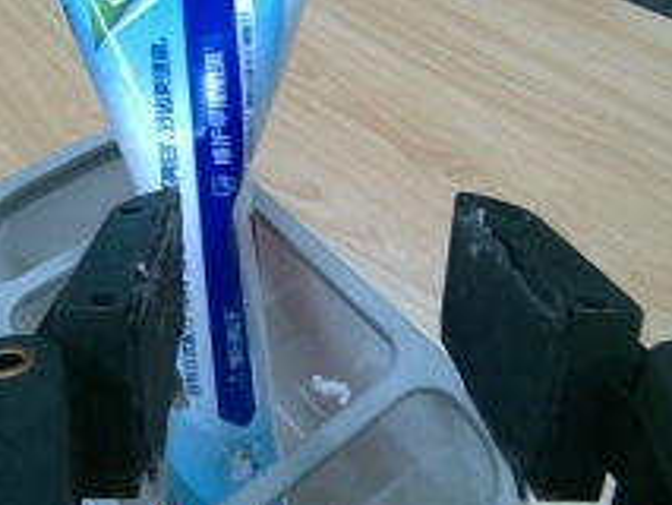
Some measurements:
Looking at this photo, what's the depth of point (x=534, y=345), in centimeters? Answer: The depth at point (x=534, y=345) is 8.0 cm.
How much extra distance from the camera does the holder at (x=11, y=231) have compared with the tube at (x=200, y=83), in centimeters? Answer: Along the optical axis, the holder at (x=11, y=231) is offset behind the tube at (x=200, y=83) by 4.8 cm.
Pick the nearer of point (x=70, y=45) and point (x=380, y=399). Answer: Looking at point (x=70, y=45) and point (x=380, y=399), what sits nearer the lens is point (x=380, y=399).
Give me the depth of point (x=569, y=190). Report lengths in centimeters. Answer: The camera is separated from point (x=569, y=190) by 33.2 cm.
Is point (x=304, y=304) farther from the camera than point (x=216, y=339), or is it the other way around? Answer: Looking at point (x=304, y=304) and point (x=216, y=339), the one further back is point (x=304, y=304).
